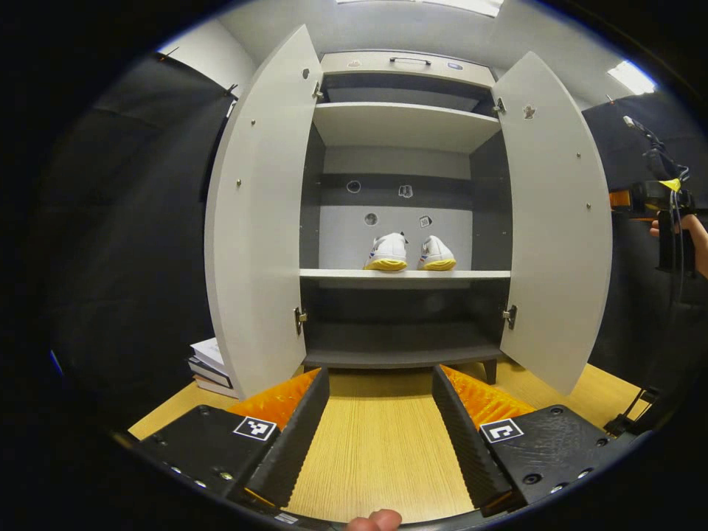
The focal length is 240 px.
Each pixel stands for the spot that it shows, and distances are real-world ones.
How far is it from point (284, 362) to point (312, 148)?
54.2cm

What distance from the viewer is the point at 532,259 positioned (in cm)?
35.6

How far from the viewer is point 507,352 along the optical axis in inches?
16.81

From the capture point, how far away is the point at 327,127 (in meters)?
0.534

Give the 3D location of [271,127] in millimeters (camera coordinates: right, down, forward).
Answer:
(-128, -221, 272)

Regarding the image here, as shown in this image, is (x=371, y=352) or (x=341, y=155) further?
(x=341, y=155)

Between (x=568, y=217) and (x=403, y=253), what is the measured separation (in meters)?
0.307

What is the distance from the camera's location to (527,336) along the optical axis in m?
0.358

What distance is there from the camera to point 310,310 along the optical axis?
1.960 feet

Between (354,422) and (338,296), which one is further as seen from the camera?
(338,296)

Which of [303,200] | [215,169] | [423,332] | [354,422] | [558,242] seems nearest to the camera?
[215,169]

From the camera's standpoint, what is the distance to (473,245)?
25.79 inches

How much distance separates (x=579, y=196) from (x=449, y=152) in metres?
0.514

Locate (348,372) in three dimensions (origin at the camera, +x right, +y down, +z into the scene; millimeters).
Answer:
(-24, 325, 575)

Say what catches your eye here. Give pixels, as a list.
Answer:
- shoe cabinet (404,74)

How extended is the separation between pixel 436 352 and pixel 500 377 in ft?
0.689

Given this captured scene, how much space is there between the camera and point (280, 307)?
1.229 feet

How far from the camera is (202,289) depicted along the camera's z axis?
80.2cm
